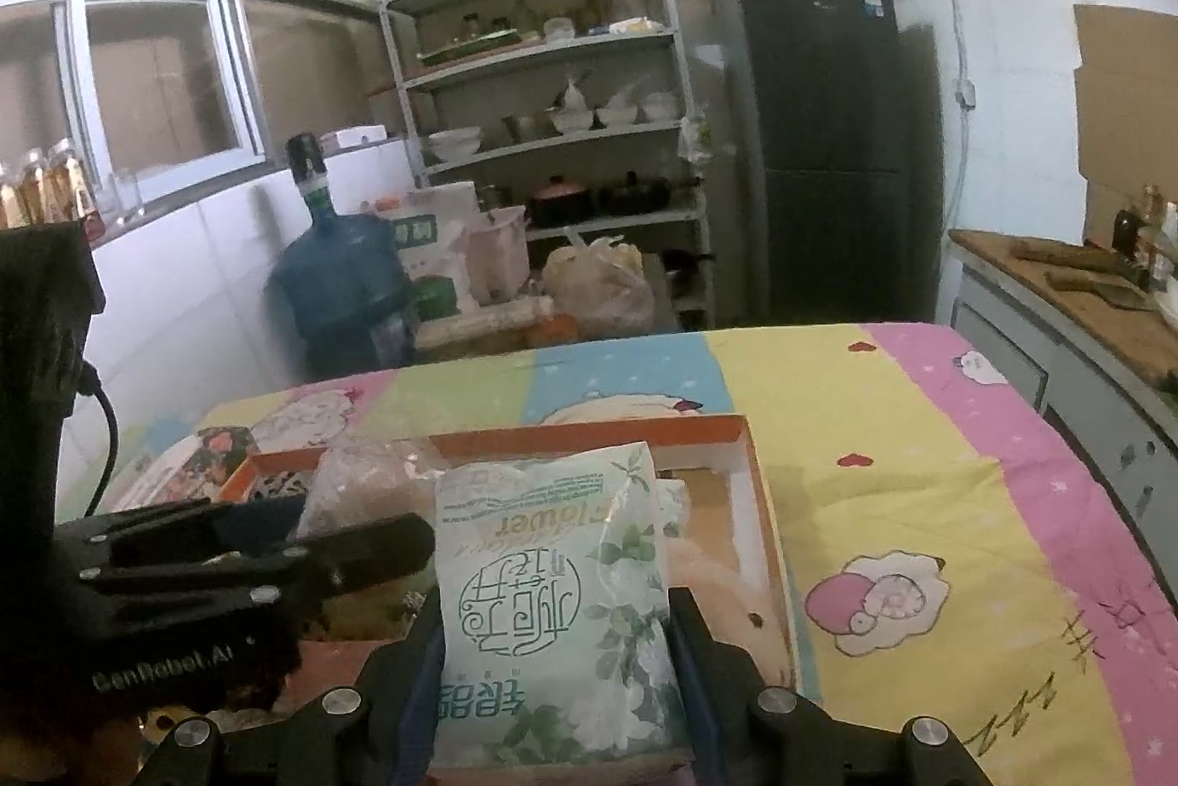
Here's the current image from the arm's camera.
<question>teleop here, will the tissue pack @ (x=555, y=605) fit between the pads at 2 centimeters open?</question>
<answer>no</answer>
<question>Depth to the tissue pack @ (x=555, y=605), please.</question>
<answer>approximately 9.9 centimeters</answer>
